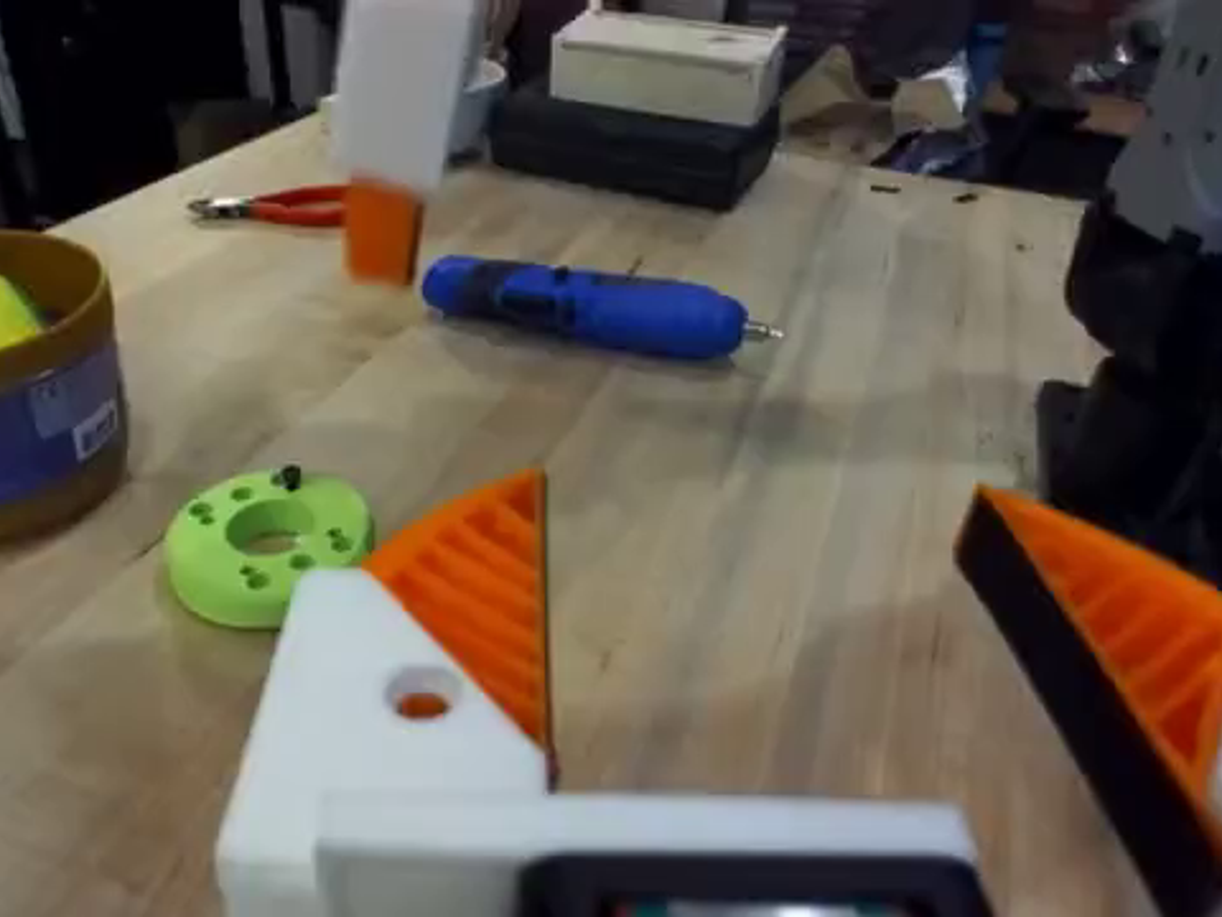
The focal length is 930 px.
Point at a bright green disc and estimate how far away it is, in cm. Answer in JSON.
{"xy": [258, 533], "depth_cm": 41.8}
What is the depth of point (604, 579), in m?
0.41
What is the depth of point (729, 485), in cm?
47.8
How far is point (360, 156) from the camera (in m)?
0.29
